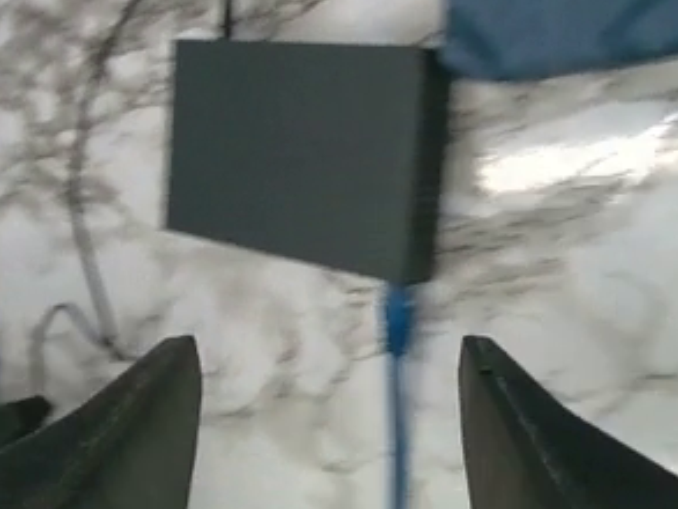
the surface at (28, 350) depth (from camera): 24 inches.
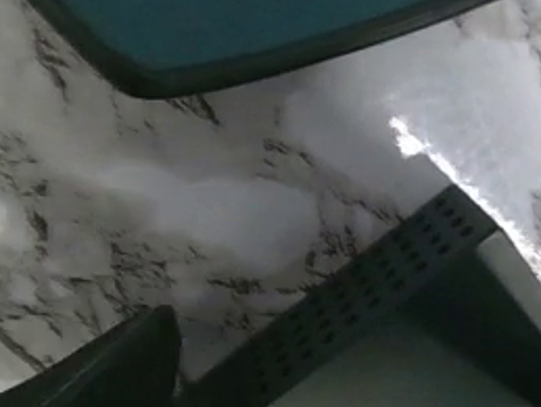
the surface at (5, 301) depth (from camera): 6 inches.
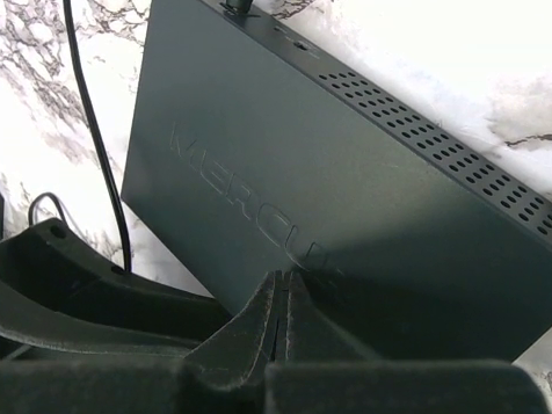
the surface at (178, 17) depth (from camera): 6 inches.
